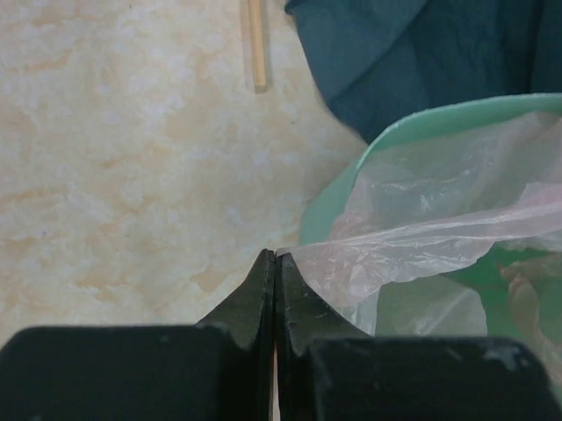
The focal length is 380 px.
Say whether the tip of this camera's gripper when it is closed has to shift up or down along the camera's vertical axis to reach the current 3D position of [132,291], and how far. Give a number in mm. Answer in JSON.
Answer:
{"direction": "down", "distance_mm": 70}

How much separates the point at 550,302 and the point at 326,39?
34.5 cm

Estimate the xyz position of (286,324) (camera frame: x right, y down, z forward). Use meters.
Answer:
(0.001, 0.024, 0.079)

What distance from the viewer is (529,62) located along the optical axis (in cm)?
45.0

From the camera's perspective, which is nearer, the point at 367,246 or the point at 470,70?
the point at 367,246

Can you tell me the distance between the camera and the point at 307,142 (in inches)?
17.29

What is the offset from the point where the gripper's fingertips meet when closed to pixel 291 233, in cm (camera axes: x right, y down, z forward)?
(1.3, 0.7, 28.2)

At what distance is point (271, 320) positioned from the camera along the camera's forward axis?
0.082 metres

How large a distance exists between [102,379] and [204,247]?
0.399 metres

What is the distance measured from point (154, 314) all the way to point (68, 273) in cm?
10.4

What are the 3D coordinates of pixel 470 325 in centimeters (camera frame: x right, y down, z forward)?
(11.5, 7.0, 23.1)

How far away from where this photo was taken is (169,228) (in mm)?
420

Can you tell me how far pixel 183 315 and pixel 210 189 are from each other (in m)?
0.143

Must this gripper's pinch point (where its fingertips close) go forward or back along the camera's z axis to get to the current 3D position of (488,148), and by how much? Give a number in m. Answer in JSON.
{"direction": "forward", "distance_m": 0.033}

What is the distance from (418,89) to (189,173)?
28.7cm

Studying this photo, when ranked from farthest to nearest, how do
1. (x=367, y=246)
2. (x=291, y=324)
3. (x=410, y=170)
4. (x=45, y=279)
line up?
(x=45, y=279) > (x=410, y=170) > (x=367, y=246) > (x=291, y=324)

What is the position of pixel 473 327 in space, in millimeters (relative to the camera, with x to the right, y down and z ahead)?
(118, 72, 231)

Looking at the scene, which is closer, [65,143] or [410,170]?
[410,170]

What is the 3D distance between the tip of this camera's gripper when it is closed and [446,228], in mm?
68

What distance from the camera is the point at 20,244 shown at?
1.331 ft

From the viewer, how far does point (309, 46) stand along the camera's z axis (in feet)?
1.450

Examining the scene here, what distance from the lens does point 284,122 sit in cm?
43.8

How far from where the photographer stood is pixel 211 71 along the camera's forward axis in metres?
0.435

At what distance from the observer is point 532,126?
0.183 metres

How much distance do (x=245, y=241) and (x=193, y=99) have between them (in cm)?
17.3

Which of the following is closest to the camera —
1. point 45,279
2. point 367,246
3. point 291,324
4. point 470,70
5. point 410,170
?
point 291,324

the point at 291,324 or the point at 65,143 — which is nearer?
the point at 291,324
